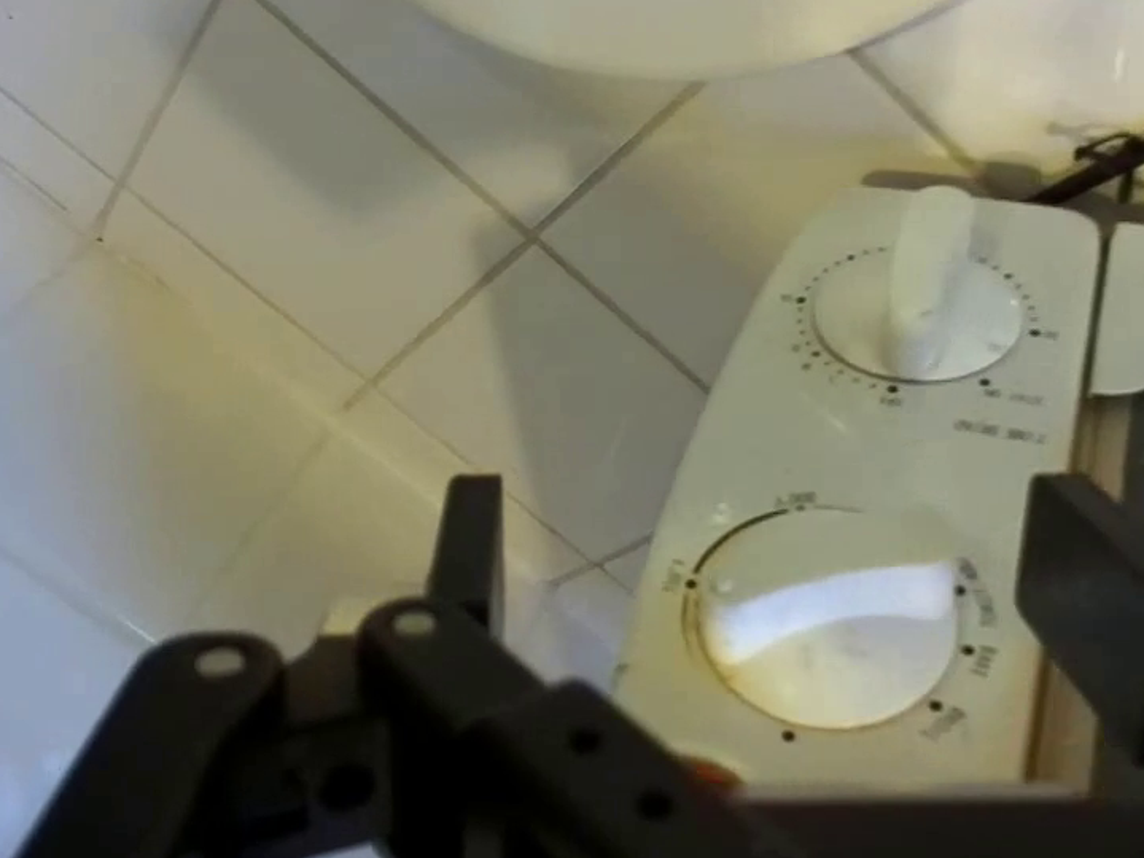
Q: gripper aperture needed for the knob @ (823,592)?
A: Roughly 39mm
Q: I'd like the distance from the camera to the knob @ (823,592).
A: Roughly 177mm
